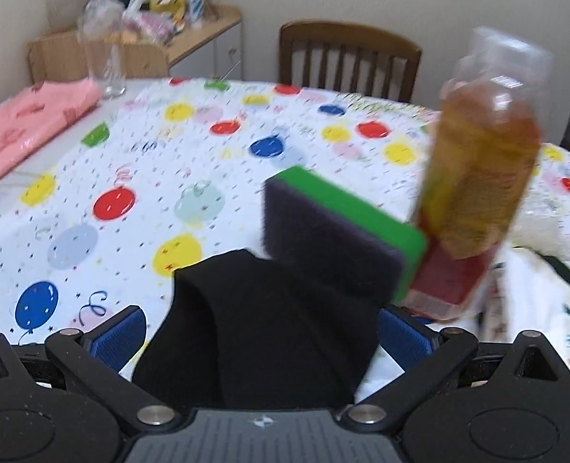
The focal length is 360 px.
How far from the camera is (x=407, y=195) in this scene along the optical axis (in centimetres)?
34.4

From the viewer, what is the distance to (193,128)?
42.4cm

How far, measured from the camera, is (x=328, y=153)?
1.290ft

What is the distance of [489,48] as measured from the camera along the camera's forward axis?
0.137 m

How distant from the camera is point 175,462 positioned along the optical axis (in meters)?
0.046

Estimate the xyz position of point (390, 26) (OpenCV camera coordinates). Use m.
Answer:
(0.344, -0.644, 0.976)

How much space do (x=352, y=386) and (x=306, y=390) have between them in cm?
3.1

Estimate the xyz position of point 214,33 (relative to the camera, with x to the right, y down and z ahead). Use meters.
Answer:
(-0.168, -0.484, 0.778)

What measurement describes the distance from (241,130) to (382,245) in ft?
0.935

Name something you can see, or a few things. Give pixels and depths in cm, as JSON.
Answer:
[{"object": "juice bottle", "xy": [477, 172], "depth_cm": 16.2}, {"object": "black cloth", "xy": [261, 326], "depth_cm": 19.0}, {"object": "balloon tablecloth", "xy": [73, 210], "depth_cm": 29.8}, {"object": "wooden chair", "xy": [349, 36], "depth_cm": 98.6}]

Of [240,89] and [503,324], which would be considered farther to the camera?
[240,89]

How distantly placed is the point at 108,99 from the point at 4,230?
1.017 feet

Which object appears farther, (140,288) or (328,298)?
(140,288)

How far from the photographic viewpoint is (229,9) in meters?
0.981

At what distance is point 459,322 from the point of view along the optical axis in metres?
0.231

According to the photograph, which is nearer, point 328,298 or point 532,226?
point 328,298

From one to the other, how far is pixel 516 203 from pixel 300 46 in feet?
3.452

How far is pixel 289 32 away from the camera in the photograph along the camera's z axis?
99.7cm
